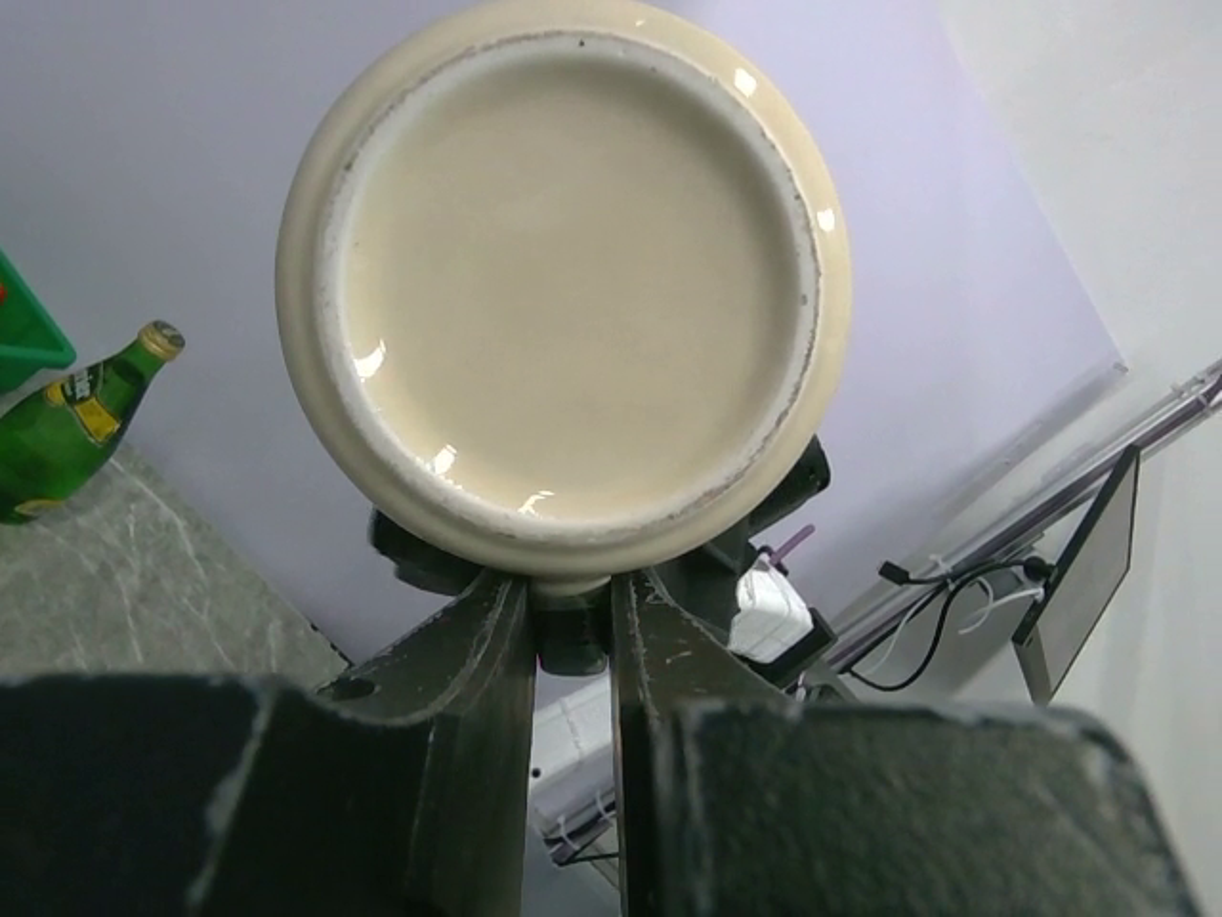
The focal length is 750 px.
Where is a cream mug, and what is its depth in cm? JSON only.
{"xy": [562, 256], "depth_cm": 10.1}
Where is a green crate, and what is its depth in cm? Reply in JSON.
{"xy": [35, 344], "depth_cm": 62.2}
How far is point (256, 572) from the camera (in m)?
0.753
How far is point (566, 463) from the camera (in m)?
0.107
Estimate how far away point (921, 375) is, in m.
0.818
